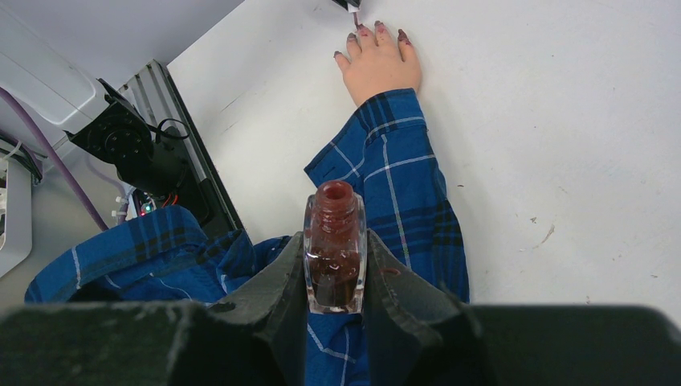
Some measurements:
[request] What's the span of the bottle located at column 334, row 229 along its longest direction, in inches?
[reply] 1.8 in end to end.
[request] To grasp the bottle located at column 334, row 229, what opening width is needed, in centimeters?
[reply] Around 2.0 cm, I'd say.
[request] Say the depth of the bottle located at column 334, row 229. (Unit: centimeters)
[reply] It's about 11.0 cm away.
